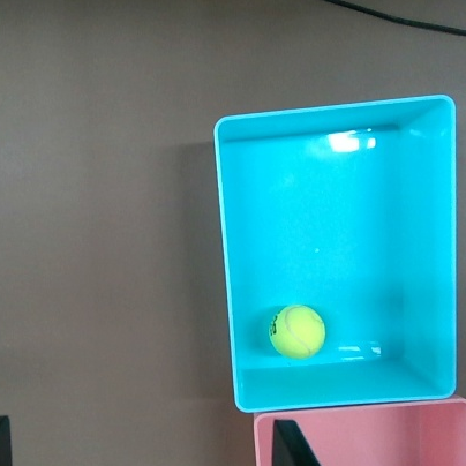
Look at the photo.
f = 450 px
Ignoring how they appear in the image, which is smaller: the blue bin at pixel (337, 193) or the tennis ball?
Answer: tennis ball
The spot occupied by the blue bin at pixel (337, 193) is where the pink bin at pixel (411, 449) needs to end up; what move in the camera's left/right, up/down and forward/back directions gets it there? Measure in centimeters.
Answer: left by 11; up by 33; back by 4
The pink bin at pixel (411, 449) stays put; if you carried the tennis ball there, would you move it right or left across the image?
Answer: right
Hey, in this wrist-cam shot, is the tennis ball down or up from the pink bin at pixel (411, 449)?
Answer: up
